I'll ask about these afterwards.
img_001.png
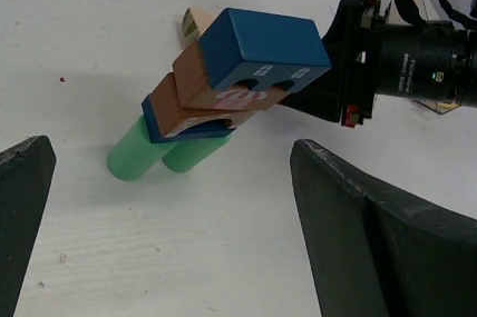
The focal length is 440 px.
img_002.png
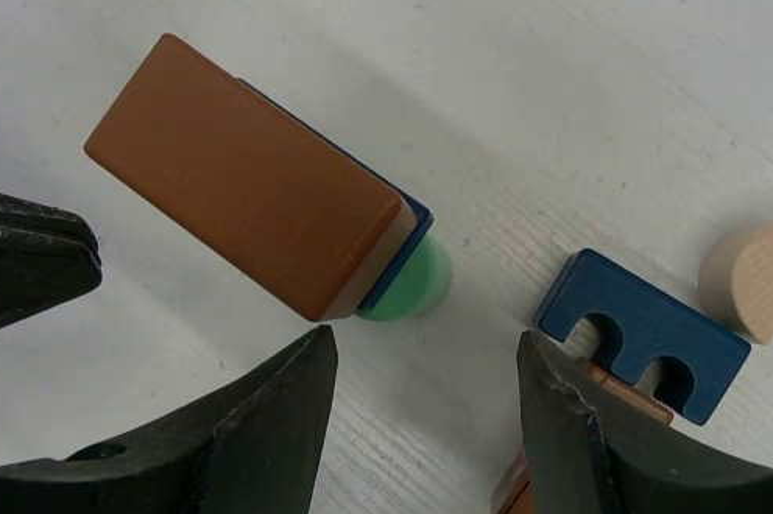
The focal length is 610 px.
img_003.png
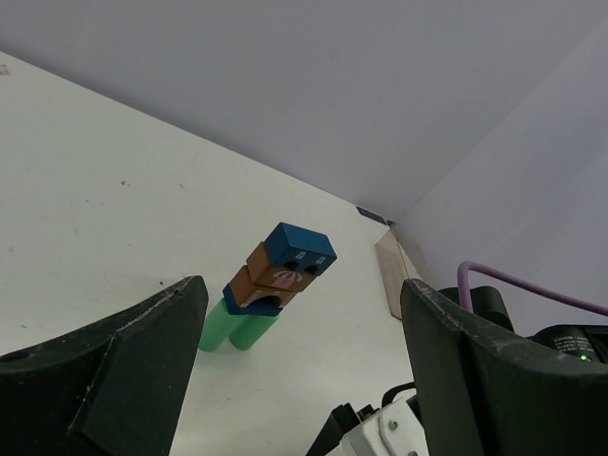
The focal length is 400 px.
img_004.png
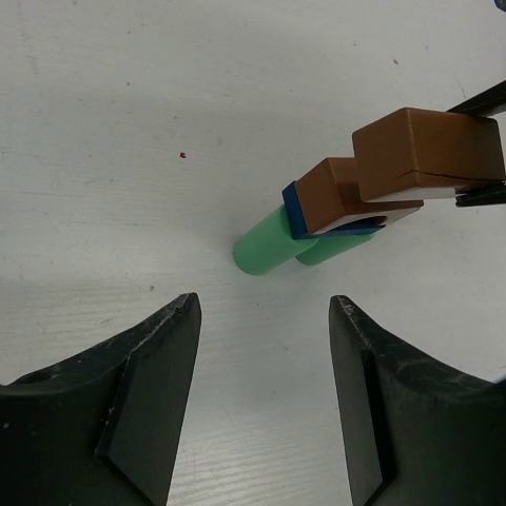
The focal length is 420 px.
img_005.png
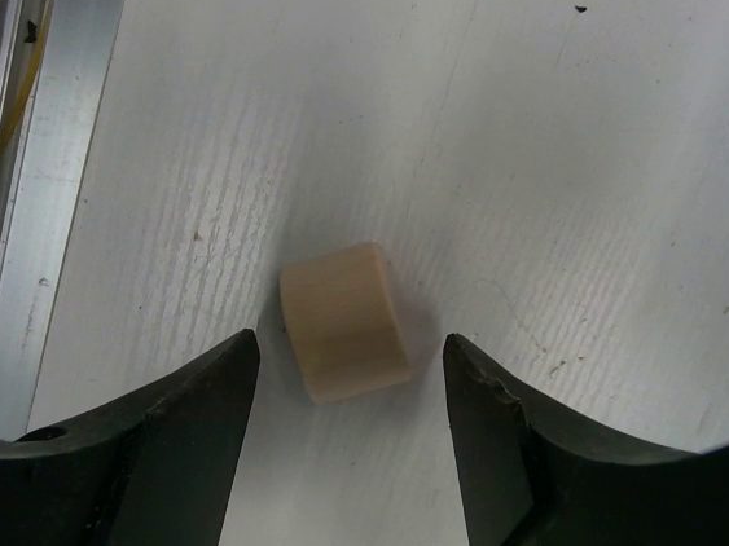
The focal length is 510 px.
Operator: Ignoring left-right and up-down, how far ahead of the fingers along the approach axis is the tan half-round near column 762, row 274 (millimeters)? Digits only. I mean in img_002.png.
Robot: 36
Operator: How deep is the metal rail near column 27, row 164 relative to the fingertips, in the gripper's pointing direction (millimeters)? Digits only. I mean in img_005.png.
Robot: 41
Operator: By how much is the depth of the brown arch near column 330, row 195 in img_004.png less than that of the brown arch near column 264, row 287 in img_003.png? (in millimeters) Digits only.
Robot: 178
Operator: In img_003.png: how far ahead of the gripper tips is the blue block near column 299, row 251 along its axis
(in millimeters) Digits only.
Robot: 132
